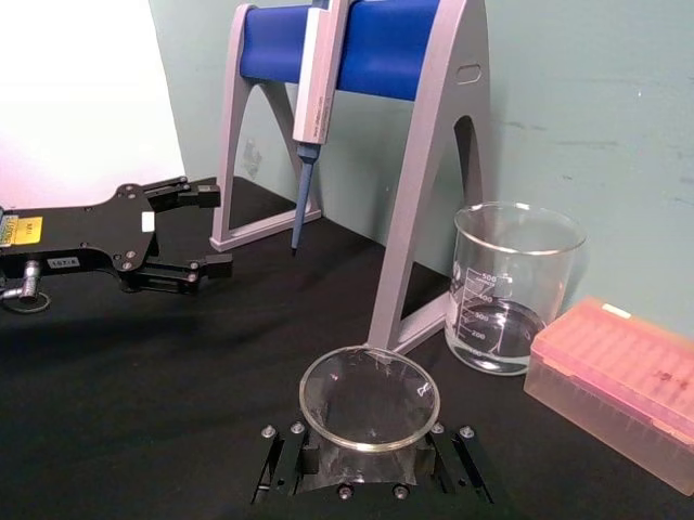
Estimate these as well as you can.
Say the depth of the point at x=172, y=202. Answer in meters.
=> The point at x=172, y=202 sits about 0.347 m away.
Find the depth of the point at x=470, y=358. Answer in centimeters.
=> 35.2 cm or so.
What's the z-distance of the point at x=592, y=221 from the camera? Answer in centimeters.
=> Its depth is about 34.3 cm.
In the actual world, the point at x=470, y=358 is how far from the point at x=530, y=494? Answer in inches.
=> Just about 4.4 in.
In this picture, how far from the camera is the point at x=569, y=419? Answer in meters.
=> 0.309 m, roughly.
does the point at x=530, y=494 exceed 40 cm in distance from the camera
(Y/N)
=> N
